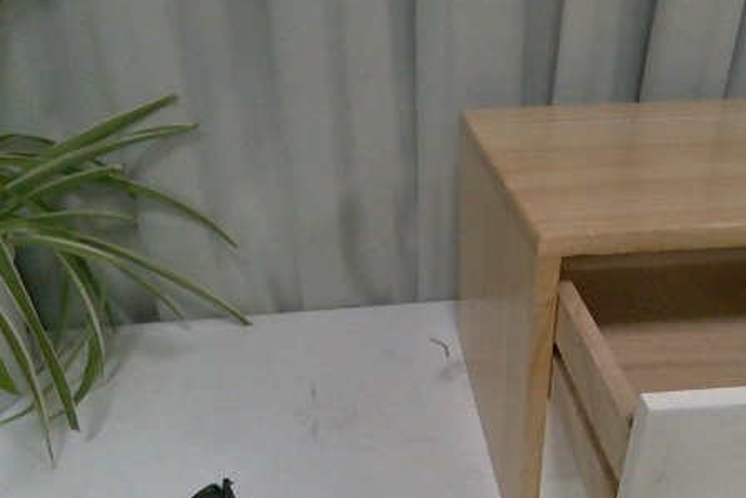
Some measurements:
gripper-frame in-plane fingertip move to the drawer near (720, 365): Right 14.5 centimetres / down 11.8 centimetres
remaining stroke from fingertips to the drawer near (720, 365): 21.3 centimetres
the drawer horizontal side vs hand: Right
